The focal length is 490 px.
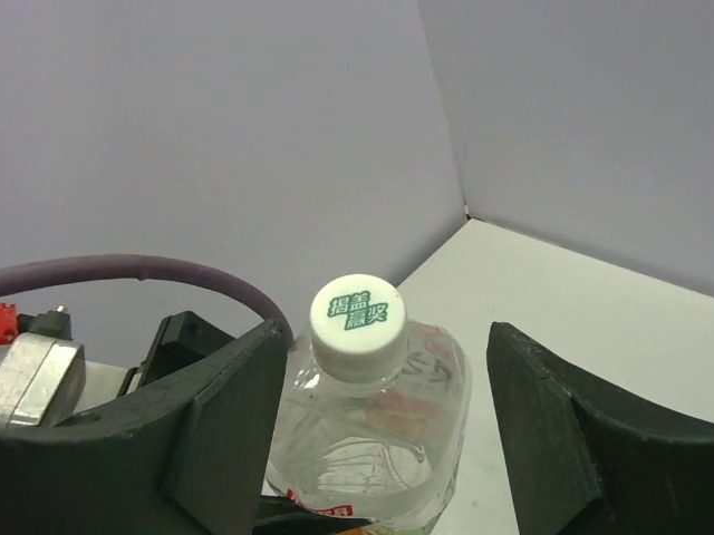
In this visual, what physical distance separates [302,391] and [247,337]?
0.048 meters

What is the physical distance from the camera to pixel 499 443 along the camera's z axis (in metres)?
0.630

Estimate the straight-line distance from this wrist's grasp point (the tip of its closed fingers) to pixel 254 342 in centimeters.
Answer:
4.4

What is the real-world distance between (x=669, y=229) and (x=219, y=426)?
751 mm

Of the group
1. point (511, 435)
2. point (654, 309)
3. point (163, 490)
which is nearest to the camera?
point (163, 490)

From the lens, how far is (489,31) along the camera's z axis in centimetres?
68.4

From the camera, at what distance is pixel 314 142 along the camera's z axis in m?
0.707

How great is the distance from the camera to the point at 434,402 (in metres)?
0.172

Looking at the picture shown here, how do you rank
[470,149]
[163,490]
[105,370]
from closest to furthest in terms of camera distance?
1. [163,490]
2. [105,370]
3. [470,149]

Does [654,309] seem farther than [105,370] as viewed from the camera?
Yes

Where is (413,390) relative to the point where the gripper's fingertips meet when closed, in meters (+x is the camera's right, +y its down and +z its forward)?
(0.011, 0.025, 0.018)

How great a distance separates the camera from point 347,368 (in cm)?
14.2

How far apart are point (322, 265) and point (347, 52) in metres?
0.323

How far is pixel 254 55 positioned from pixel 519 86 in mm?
381

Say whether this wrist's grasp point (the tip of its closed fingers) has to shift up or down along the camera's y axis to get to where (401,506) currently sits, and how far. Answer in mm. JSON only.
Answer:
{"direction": "down", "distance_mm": 69}

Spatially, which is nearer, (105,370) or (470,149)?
(105,370)

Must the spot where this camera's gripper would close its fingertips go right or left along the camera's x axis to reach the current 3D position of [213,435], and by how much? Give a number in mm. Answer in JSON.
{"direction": "left", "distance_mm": 35}

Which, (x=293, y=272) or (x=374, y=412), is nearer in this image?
(x=374, y=412)

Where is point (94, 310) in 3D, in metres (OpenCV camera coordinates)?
(-0.308, 0.051, 0.593)

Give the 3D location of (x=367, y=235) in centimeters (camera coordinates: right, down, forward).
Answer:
(2.0, -5.4, 83.5)

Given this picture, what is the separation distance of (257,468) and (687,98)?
64.2cm

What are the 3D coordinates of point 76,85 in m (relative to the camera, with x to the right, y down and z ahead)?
(-0.282, -0.184, 0.508)

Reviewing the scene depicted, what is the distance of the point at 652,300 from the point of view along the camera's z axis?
71.1cm

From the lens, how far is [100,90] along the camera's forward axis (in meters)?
0.522

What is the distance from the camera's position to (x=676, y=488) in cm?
5.0

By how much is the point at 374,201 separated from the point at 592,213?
0.358m

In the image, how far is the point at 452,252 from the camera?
94.0 centimetres
